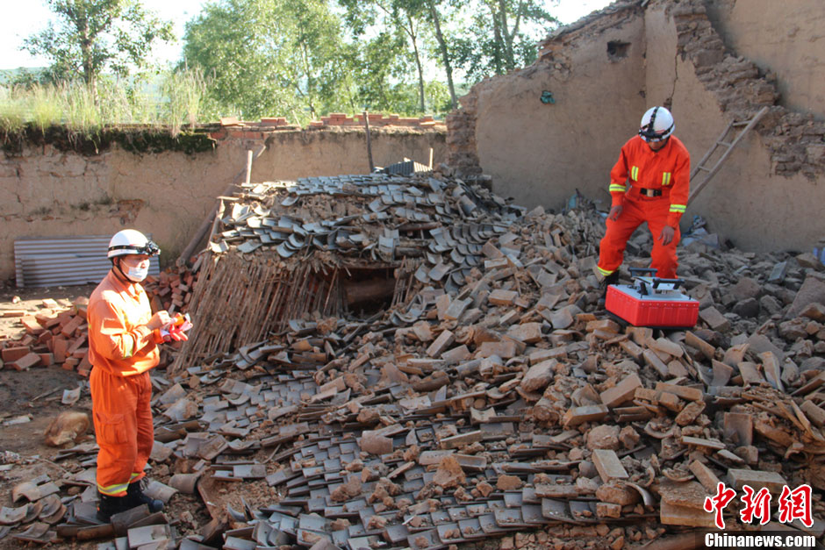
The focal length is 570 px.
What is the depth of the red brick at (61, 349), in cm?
765.0
